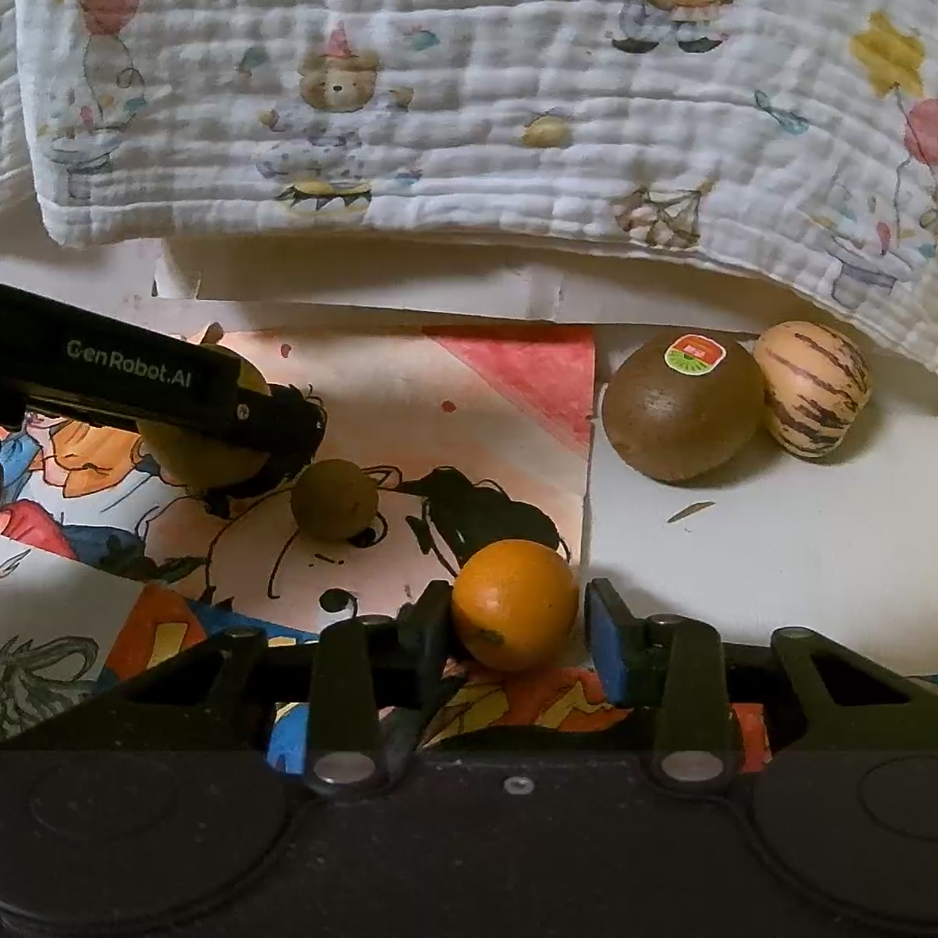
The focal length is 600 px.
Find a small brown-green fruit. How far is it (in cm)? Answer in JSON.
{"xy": [334, 498], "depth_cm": 18.6}
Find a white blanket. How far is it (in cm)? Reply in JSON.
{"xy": [513, 81], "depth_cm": 17.5}
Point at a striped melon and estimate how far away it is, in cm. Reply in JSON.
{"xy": [815, 399], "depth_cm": 19.9}
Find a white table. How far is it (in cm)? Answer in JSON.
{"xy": [830, 526], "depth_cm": 19.3}
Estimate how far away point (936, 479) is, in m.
0.207
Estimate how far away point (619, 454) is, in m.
0.228
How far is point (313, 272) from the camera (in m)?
0.236
